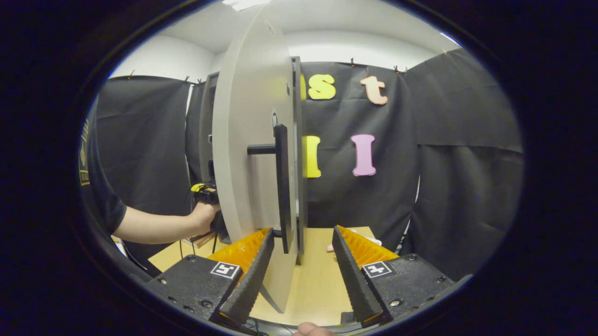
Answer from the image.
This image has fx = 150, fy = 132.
- depth at point [343, 136]: 87 cm
- measured depth of point [249, 248]: 10 cm
- point [314, 246] camera depth: 66 cm
- point [367, 98] z distance from camera: 82 cm
